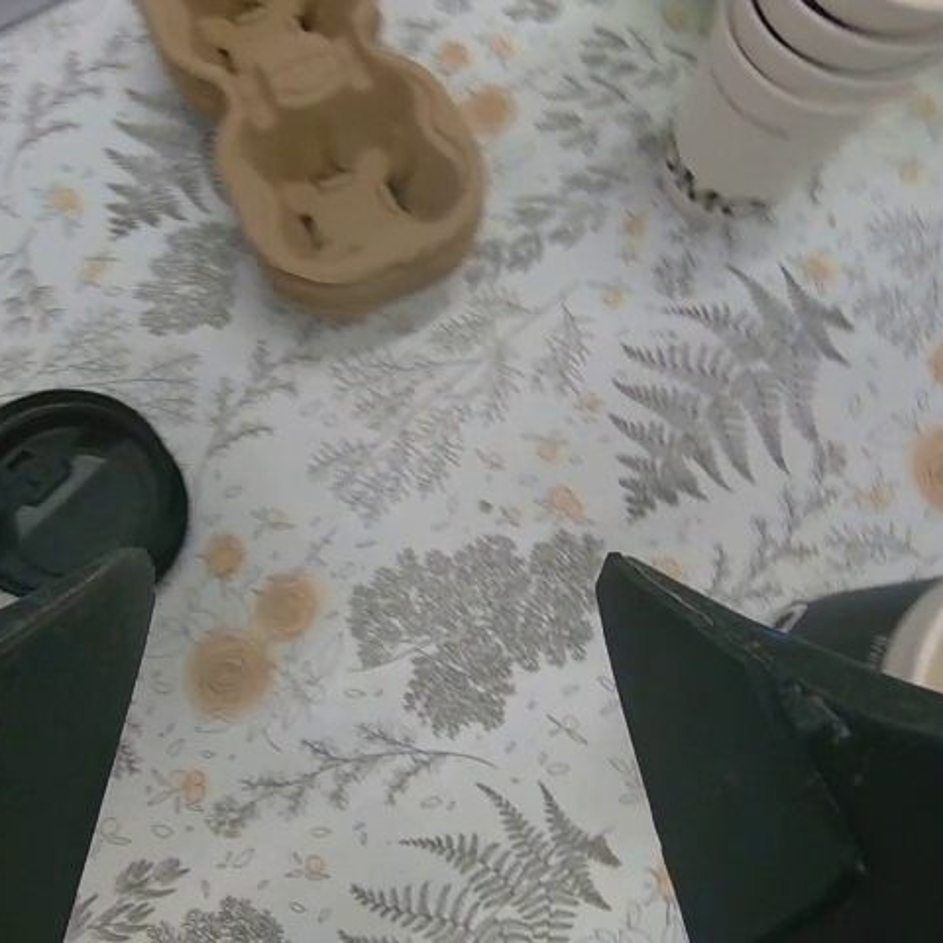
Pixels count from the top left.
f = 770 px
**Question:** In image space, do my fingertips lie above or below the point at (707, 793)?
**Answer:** The fingertips appear above the point at (707, 793) in the photo.

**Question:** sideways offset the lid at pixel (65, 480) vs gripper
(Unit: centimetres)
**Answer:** Close to 13.8 centimeters to the left.

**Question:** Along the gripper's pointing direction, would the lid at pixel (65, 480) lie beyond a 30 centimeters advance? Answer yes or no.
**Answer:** No.

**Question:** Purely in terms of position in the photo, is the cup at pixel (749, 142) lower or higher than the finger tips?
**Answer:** The cup at pixel (749, 142) is higher in the photo.

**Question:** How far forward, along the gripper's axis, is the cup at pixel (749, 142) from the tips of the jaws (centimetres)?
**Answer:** About 23.9 centimeters, forward only.

